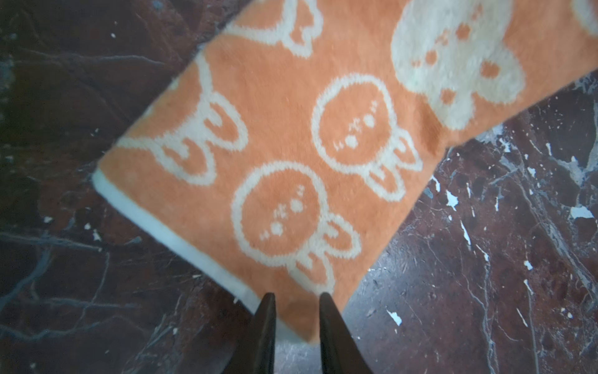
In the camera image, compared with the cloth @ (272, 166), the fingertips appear lower.
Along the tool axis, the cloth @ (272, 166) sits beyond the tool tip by 0.035 m.
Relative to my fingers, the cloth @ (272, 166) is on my left.
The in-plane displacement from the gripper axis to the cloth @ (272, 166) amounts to 0.011 m left and 0.049 m up.
